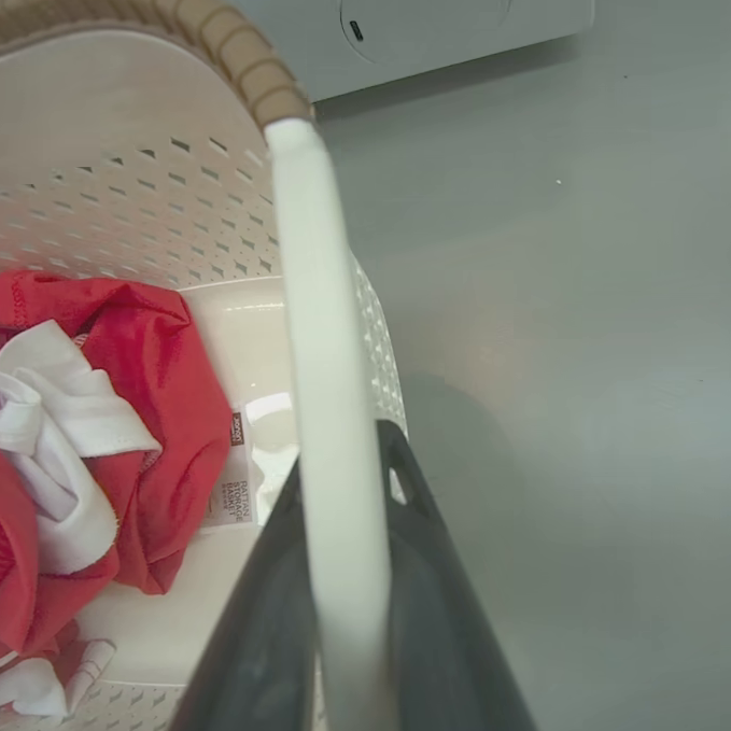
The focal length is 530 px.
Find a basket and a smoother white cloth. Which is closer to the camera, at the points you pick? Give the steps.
Basket: pixel (67, 136), depth ≈ 15.7 cm
Smoother white cloth: pixel (61, 421), depth ≈ 19.6 cm
Depths: 15.7 < 19.6
Closer to the camera: basket
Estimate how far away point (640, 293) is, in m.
0.21
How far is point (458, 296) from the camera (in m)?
0.23
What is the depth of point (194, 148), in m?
0.16
